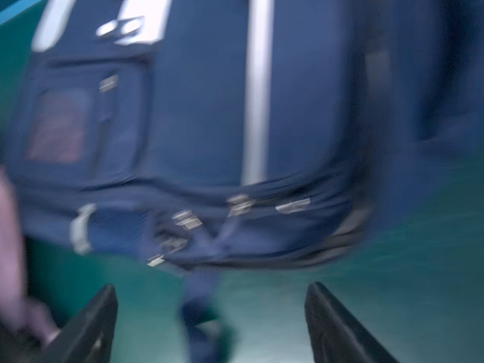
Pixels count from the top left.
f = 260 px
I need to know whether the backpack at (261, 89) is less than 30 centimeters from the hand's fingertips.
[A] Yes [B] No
[A] Yes
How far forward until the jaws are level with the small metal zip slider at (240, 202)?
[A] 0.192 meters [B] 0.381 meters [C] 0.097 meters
[C] 0.097 meters
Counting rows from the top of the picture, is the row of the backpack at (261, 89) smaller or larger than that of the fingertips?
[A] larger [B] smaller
[B] smaller
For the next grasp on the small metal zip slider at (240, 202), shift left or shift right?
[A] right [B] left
[A] right
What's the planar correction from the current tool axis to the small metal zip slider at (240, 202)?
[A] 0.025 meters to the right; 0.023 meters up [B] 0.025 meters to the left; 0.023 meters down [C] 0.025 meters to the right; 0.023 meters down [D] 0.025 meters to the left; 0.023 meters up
[C] 0.025 meters to the right; 0.023 meters down
